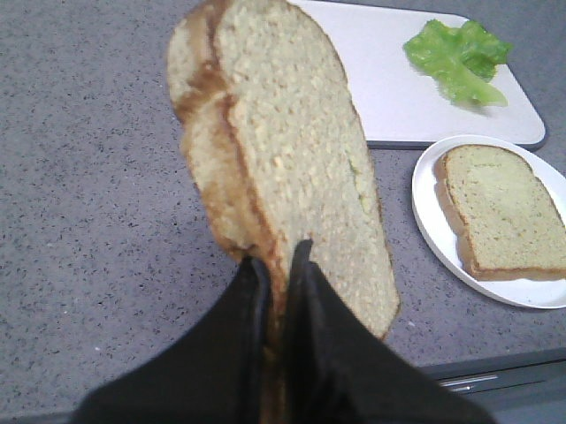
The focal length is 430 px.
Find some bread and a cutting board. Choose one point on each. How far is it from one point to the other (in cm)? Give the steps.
Bread: pixel (504, 218), depth ~ 38.8 cm
Cutting board: pixel (403, 110), depth ~ 47.5 cm
Offset across the image ~ 13.0 cm
Depth offset = 47.5 - 38.8 = 8.7 cm
Straight-line distance = sqrt(offset across the image**2 + depth offset**2) = sqrt(13.0**2 + 8.7**2) = 15.6 cm
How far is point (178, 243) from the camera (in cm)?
34.0
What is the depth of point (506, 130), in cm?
48.8
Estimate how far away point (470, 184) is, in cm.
40.4
